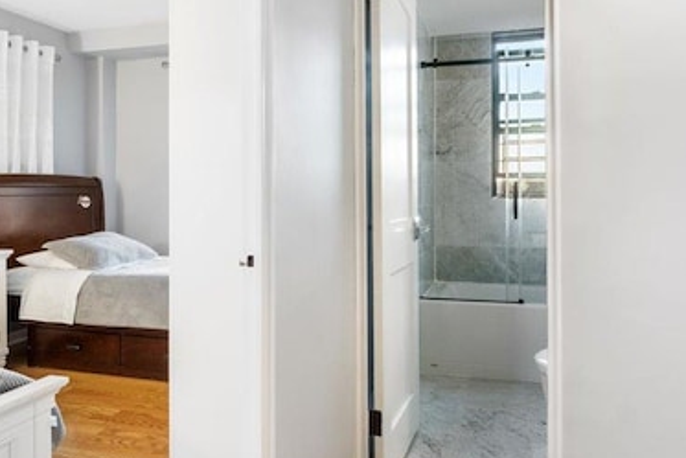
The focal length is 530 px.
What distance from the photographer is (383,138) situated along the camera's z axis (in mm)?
1979

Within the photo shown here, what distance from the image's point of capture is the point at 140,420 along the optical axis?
9.20ft

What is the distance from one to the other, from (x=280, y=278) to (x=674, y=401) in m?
1.32

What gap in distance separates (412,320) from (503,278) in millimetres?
1620

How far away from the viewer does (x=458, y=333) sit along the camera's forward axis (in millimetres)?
3420

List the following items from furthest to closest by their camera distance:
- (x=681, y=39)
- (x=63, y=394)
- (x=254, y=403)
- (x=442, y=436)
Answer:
(x=63, y=394)
(x=442, y=436)
(x=681, y=39)
(x=254, y=403)

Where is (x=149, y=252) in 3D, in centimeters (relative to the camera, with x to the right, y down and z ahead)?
(-151, 18, 430)

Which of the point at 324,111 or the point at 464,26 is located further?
the point at 464,26

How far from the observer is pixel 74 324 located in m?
3.53

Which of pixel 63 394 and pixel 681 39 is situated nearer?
pixel 681 39

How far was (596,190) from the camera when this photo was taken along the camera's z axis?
1.70m

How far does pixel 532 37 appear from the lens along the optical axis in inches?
147

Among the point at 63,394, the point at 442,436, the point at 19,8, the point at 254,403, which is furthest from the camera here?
the point at 19,8

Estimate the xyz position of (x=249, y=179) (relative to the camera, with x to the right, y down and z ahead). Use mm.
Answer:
(-218, -120, 1257)

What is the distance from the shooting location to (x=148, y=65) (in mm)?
4989

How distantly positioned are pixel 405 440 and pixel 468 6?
2.60 m

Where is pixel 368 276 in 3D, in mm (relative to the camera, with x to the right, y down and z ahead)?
(102, 175, 1999)

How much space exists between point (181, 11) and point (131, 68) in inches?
139

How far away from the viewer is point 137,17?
439 centimetres

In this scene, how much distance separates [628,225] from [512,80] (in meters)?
2.43

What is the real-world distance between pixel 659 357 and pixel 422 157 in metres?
2.17

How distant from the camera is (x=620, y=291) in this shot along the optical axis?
1.69 m

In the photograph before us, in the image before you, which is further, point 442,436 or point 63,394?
point 63,394
